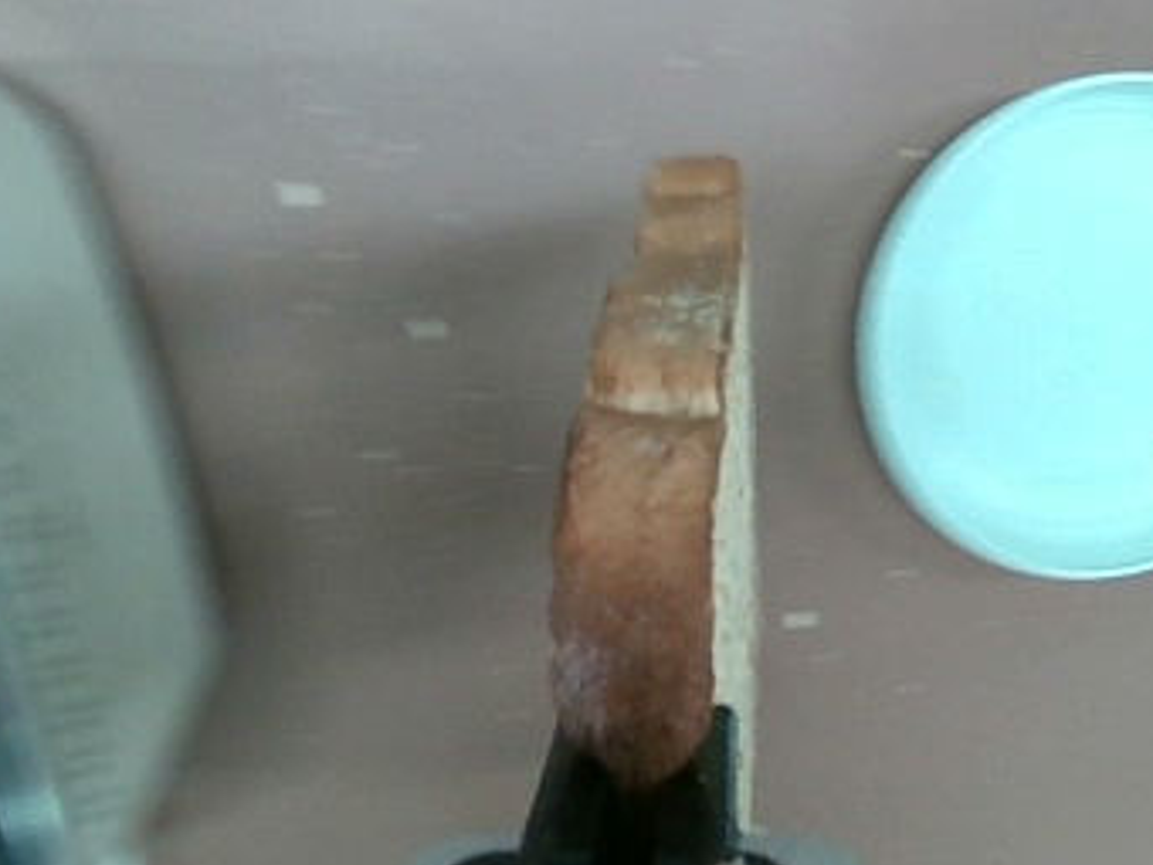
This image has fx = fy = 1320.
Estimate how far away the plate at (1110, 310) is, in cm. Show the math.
Real size ≈ 20.0 cm
Edges: (1108, 76), (1108, 574)
Apparent size = 574 - 76 = 498 px
Depth = focal length * real size / apparent size = 1320 * 20.0 / 498 = 53.0 cm
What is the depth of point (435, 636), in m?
0.51
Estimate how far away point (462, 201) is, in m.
0.48
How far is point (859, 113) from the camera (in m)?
0.50
